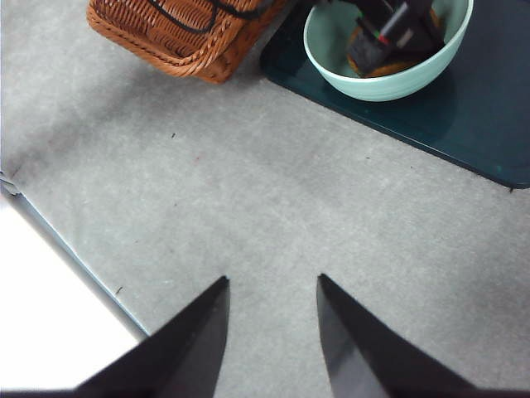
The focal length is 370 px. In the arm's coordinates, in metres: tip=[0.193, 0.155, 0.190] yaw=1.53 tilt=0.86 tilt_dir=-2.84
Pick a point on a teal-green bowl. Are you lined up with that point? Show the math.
Teal-green bowl: pixel (330, 24)
Spot straight below the gripper: (355, 331)
Error right in the image ≈ 0.008 m, after correcting for the viewing angle (in raw pixels, the point is left of the landing spot)
Error up in the image ≈ 0.233 m
Image right, in the arm's axes = (cos(yaw), sin(yaw)) = (cos(1.53), sin(1.53)) = (0.041, 0.999)
Image up, in the arm's axes = (-sin(yaw), cos(yaw)) = (-0.999, 0.041)
Move = error right × image right + error up × image up = 0.008 × (0.041, 0.999) + 0.233 × (-0.999, 0.041) = (-0.232, 0.018) m
Goal = tip + move = (0.193, 0.155) + (-0.232, 0.018) = (-0.039, 0.173) m
Distance to move = √((-0.232)² + 0.018²) = 0.233 m
Lined up (within 0.02 m)? 0.233 ≥ 0.02, so no
